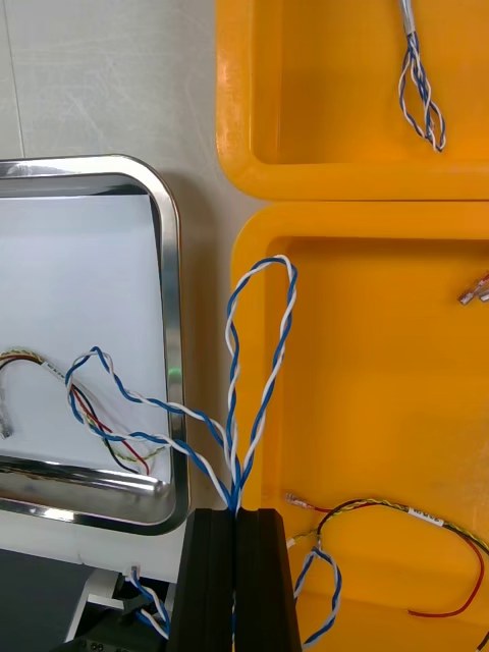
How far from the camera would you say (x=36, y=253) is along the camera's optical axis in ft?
0.92

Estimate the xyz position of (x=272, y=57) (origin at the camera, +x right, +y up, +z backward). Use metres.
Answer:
(0.019, 0.141, -0.210)

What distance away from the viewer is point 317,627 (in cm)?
29.3

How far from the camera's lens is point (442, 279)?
0.23 m

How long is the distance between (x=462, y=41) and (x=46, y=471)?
397mm

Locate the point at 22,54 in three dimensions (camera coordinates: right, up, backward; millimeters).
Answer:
(-134, 171, -250)

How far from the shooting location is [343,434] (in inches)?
10.49

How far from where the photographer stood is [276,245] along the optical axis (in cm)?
18.9

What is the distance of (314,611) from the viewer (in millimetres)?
300

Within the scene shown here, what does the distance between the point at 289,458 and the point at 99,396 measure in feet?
0.48

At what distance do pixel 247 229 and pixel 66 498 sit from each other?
0.838 feet

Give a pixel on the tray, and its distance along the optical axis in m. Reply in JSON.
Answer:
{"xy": [168, 305], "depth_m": 0.238}

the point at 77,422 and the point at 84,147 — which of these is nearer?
the point at 84,147

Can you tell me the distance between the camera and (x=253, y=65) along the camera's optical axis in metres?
0.17

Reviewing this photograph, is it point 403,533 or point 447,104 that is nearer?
point 447,104

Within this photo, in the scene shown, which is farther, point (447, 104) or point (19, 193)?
point (19, 193)

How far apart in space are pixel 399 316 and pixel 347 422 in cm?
7.7

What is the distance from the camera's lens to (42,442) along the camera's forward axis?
0.33m
